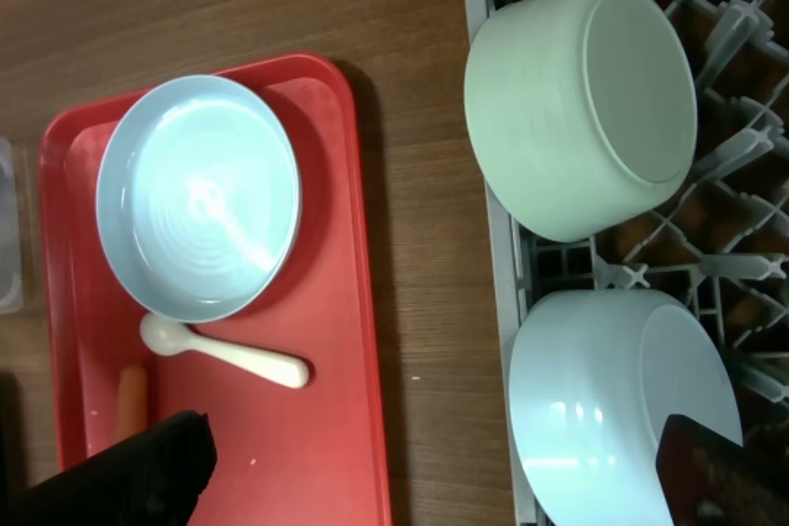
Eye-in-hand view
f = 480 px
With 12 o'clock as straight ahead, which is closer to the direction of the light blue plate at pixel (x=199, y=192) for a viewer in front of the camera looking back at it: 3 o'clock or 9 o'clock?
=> 3 o'clock
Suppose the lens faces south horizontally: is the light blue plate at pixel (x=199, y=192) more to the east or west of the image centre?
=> East
